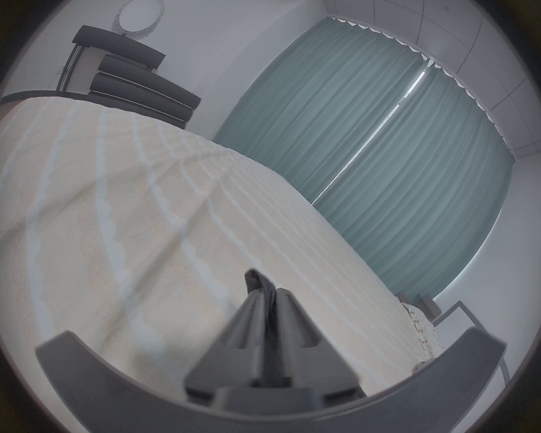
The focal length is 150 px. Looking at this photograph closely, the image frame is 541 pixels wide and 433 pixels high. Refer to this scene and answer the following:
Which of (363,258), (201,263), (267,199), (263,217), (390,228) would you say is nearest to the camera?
(201,263)

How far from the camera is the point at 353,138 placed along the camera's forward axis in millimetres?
1163

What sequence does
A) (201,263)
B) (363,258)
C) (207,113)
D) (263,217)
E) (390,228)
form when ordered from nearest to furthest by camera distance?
(201,263) < (263,217) < (390,228) < (363,258) < (207,113)

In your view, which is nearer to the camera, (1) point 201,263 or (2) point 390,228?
(1) point 201,263

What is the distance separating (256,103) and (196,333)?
2.082 m

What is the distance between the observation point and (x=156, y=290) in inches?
3.49

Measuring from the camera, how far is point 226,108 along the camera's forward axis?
163.3 centimetres

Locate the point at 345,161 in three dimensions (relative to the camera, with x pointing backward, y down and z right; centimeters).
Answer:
(-122.0, -51.4, 70.2)

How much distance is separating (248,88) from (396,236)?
242.5 centimetres

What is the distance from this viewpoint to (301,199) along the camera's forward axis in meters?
0.946

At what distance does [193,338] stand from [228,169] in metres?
0.410

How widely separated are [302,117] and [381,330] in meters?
1.726

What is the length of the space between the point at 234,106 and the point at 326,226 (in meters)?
1.938

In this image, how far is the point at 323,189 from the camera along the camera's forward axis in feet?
4.373

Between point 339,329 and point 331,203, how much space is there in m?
1.252

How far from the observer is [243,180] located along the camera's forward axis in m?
0.431

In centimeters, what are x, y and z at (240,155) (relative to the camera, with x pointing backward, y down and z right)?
(-69.0, -30.5, -14.8)

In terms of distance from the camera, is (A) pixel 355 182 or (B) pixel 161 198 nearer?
(B) pixel 161 198

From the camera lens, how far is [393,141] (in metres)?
1.000

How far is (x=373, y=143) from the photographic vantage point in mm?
1089

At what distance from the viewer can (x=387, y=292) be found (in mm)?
753

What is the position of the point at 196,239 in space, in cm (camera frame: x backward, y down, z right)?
(-15.7, 2.6, -8.5)

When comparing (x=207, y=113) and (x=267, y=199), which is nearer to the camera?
(x=267, y=199)
